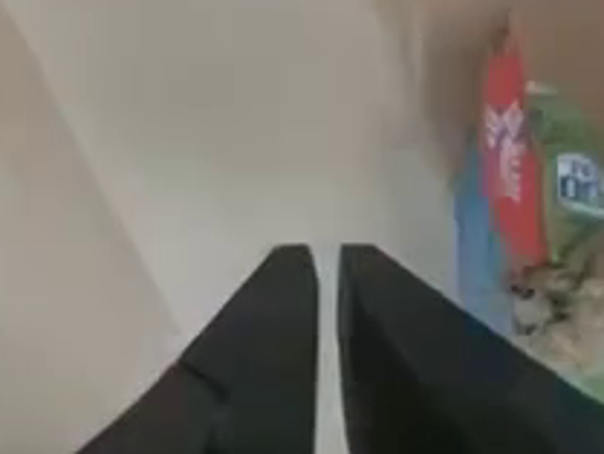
As far as I can tell, the multicoloured bar at [556, 238] is 130 mm from the camera.
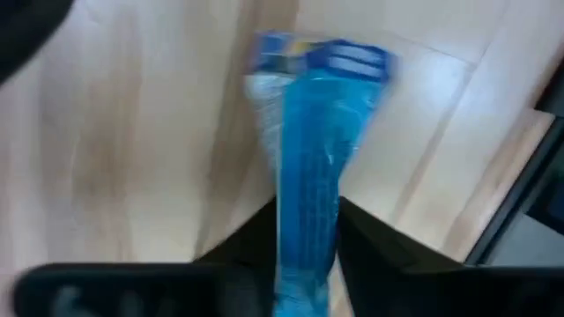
As far as I can tell, the spot at pixel [409, 118] is 102 mm from the camera.
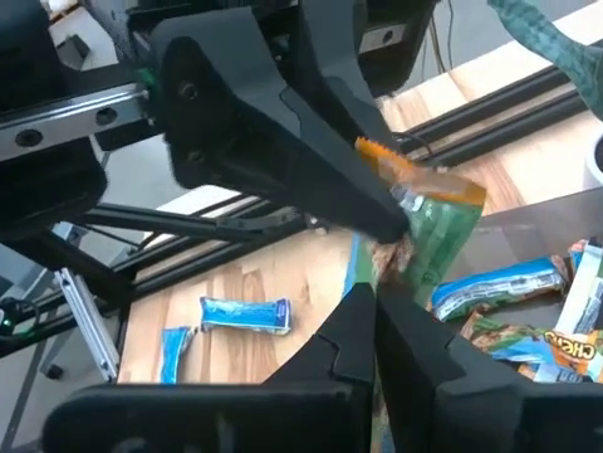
As far as I can tell, the multicoloured granola bar at [434, 227] is 109 mm from the camera.
